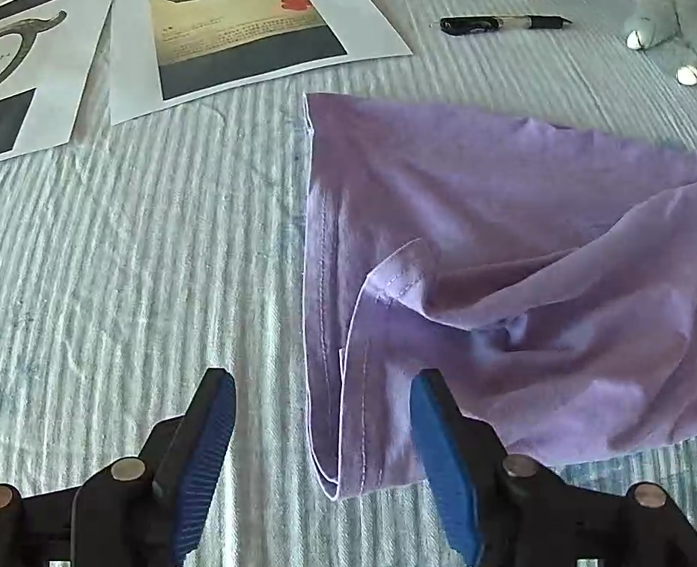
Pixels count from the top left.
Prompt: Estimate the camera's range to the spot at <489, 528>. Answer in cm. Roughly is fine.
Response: Approx. 7 cm.

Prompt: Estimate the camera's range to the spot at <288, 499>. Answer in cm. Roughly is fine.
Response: Approx. 17 cm.

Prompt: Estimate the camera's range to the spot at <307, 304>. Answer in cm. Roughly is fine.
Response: Approx. 21 cm.

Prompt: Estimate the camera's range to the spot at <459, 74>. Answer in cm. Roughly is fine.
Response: Approx. 29 cm.

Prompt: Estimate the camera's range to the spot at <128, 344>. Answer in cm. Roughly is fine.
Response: Approx. 19 cm.

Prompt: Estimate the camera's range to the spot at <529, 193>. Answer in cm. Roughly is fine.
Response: Approx. 23 cm.

